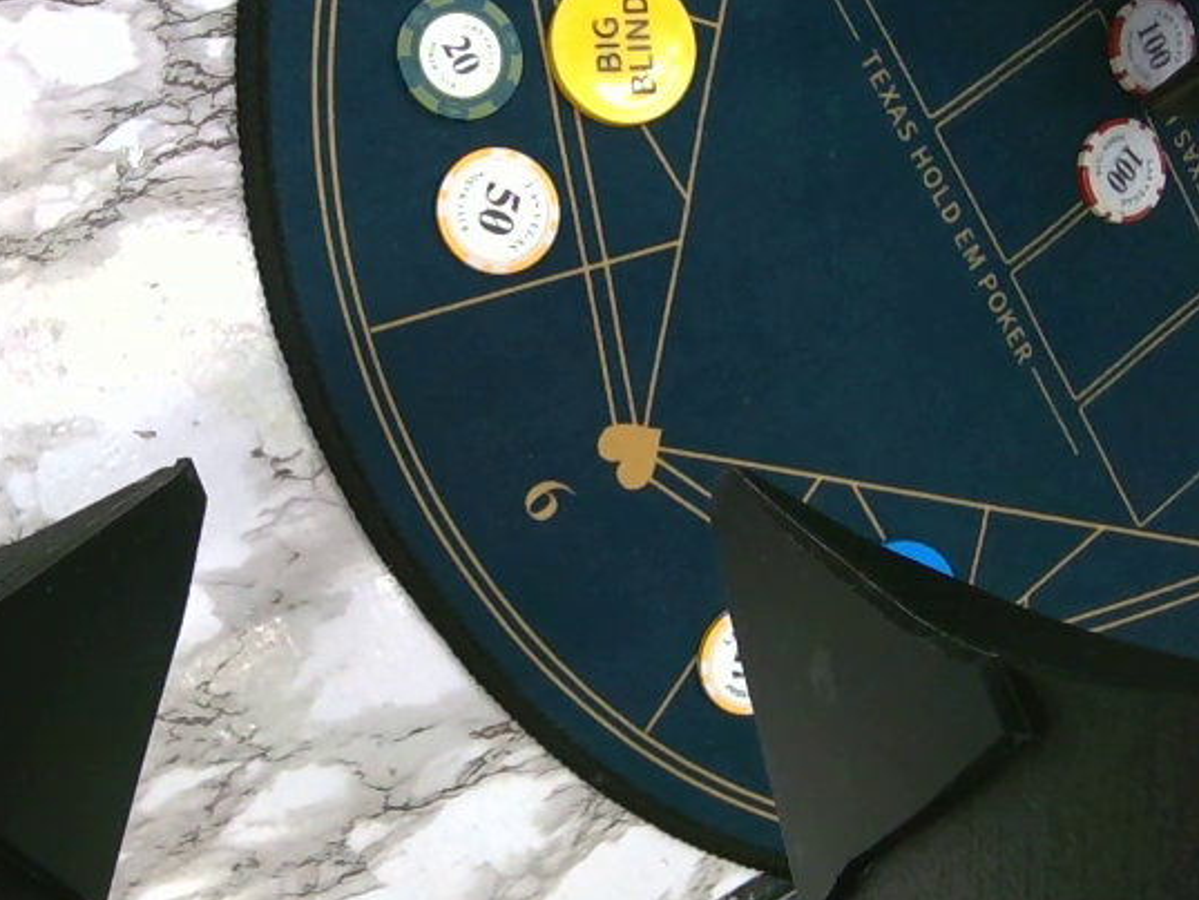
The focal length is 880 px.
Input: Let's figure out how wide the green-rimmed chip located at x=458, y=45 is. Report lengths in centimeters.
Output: 4.0 centimeters.
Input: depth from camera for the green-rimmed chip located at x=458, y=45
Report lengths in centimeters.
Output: 27.5 centimeters.
